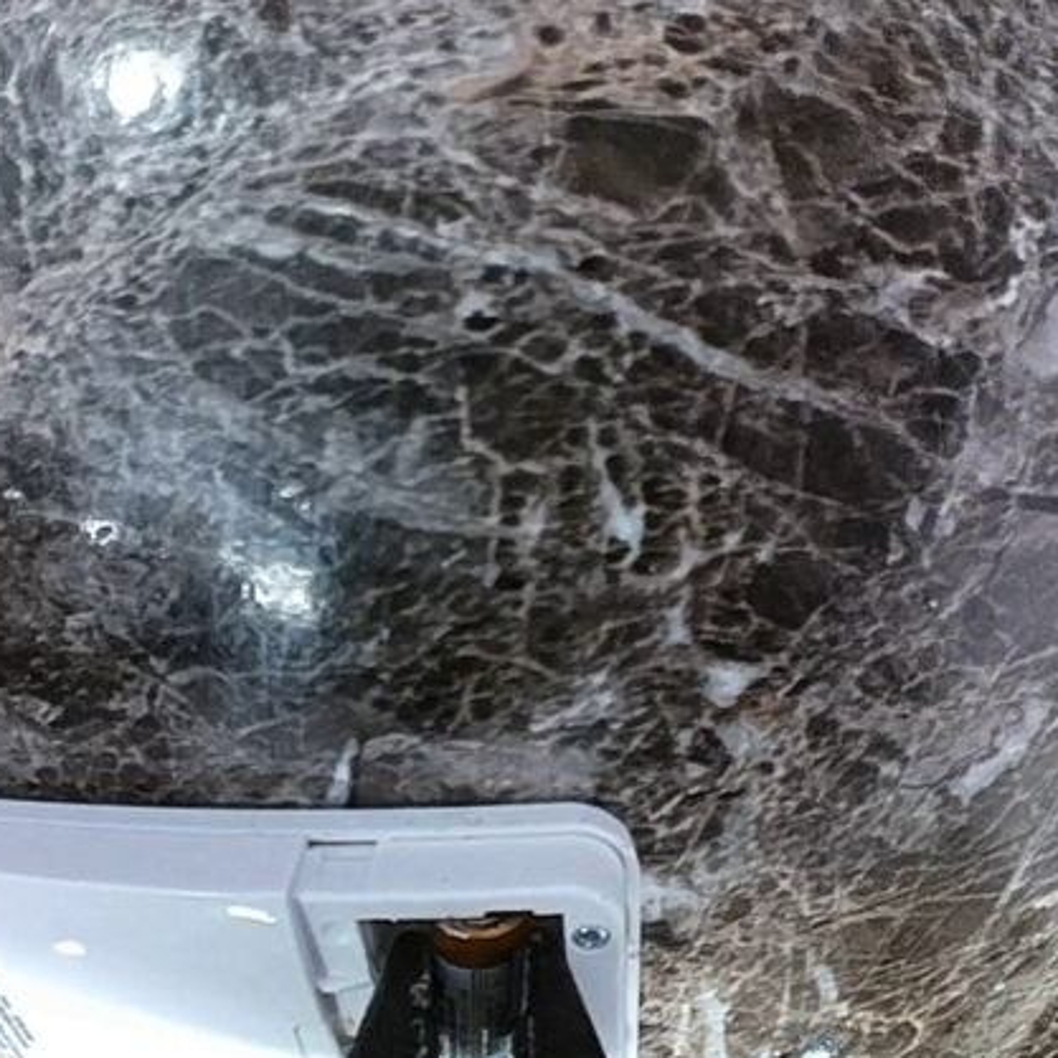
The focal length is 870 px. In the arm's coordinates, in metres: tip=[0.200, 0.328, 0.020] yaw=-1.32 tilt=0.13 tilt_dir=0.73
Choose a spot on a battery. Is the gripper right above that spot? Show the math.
Battery: at (480, 1031)
Spot straight below the gripper: (474, 966)
Gap right in the image: about 0.002 m
Gap up in the image: about -0.005 m
Image right, in the arm's axes = (cos(yaw), sin(yaw)) = (cos(-1.32), sin(-1.32)) = (0.248, -0.969)
Image up, in the arm's axes = (-sin(yaw), cos(yaw)) = (0.969, 0.248)
Move = gap right * image right + gap up * image up = 0.002 * (0.248, -0.969) + (-0.005) * (0.969, 0.248) = (-0.004, -0.003) m
Goal = tip + move = (0.200, 0.328) + (-0.004, -0.003) = (0.196, 0.325) m
Length of the move = sqrt((-0.004)^2 + (-0.003)^2) = 0.005 m
Lined up (within 0.02 m)? 0.005 < 0.02, so yes
